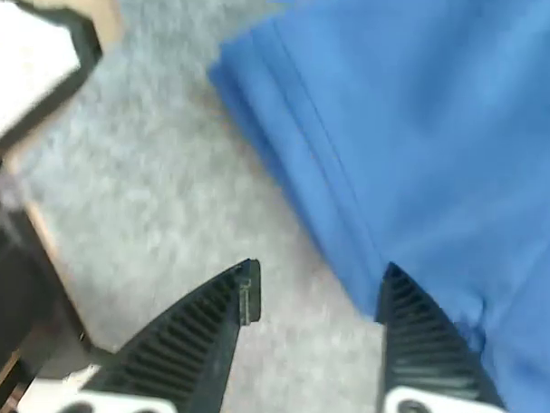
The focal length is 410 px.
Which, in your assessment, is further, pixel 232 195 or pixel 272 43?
pixel 232 195

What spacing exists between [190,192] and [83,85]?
4.7cm

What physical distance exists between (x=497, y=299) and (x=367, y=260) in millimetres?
50

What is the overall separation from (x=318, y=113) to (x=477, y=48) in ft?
0.15

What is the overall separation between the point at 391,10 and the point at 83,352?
199 millimetres

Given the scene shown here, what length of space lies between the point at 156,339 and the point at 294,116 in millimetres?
75

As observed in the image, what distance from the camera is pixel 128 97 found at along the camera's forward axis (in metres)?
0.13

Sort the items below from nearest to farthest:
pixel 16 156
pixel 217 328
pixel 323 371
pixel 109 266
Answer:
pixel 217 328
pixel 16 156
pixel 109 266
pixel 323 371

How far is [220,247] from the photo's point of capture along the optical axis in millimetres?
161

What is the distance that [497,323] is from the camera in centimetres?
14.8

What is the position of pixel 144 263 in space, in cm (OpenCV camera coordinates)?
(-5.3, 2.3, 16.9)

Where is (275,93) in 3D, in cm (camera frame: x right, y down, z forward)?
(0.0, -3.4, 12.4)

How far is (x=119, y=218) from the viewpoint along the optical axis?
0.16 m

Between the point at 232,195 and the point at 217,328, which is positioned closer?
the point at 217,328

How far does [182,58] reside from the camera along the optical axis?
0.12 metres

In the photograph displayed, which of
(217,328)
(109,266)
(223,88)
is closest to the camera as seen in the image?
(217,328)

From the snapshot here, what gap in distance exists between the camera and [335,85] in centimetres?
12.2

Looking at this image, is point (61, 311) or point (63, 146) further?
point (61, 311)

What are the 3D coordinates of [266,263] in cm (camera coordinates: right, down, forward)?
(-0.3, 2.3, 16.3)

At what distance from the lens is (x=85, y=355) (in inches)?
8.03

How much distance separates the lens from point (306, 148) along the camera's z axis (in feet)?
0.43

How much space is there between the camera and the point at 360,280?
0.465 ft

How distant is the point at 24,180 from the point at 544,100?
174 mm
